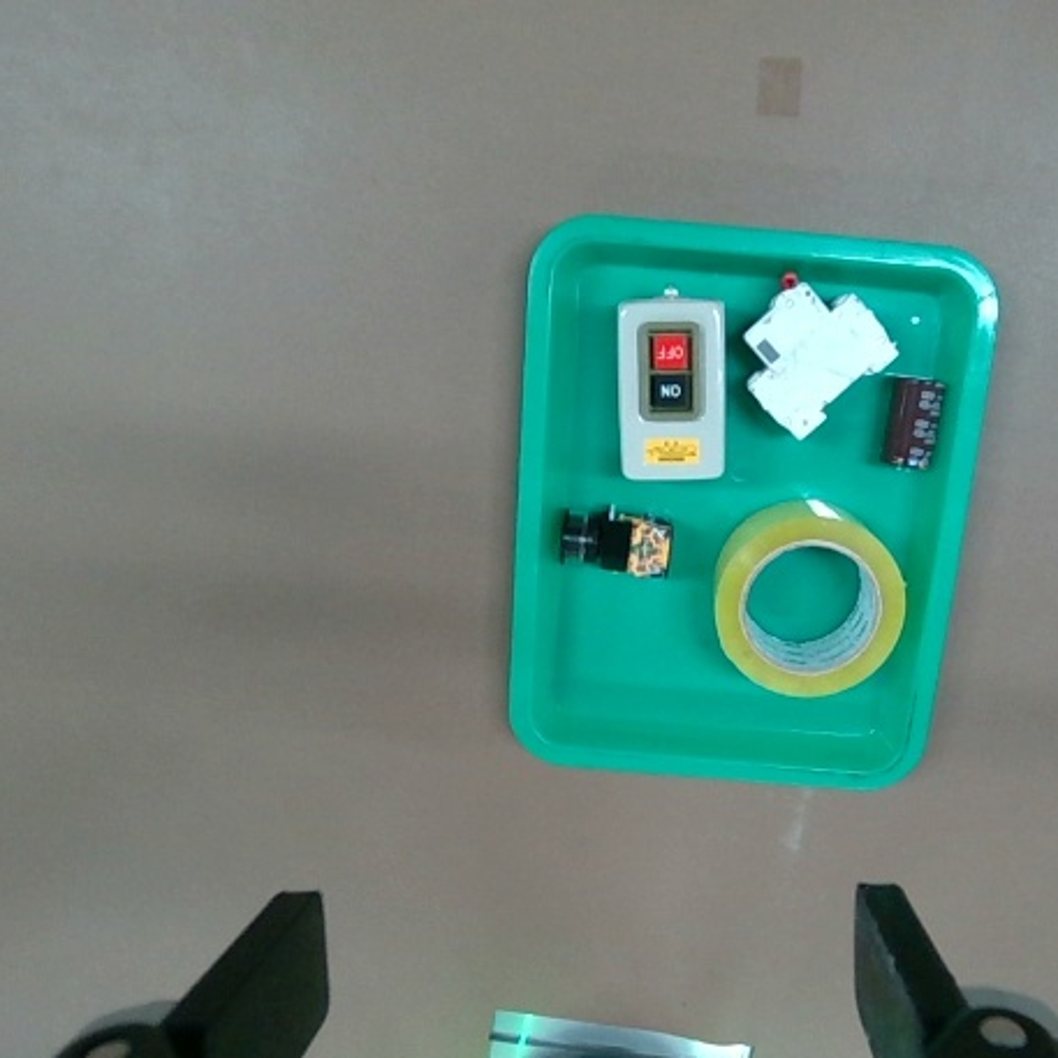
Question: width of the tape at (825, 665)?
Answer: approximately 10.8 centimetres

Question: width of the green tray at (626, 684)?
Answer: approximately 26.1 centimetres

